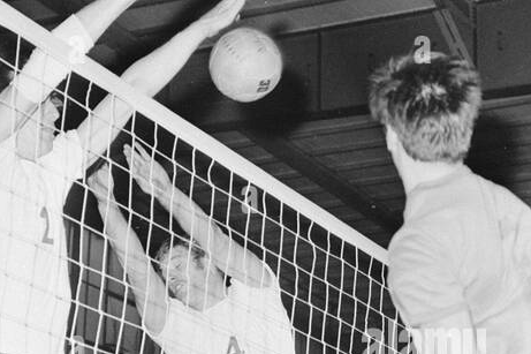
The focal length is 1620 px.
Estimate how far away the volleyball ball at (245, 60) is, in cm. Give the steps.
Edges: (245, 26), (245, 104)
Physical size: about 31.4 cm
Size in the image = 104 - 26 = 78 px
Depth = focal length * physical size / size in the image = 1620 * 31.4 / 78 = 652.2 cm
